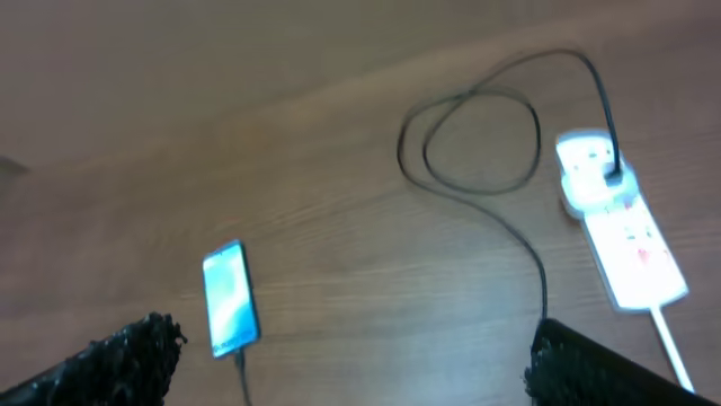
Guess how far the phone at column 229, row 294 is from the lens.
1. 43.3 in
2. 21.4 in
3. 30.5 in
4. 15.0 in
2
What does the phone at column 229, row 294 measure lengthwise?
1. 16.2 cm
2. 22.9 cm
1
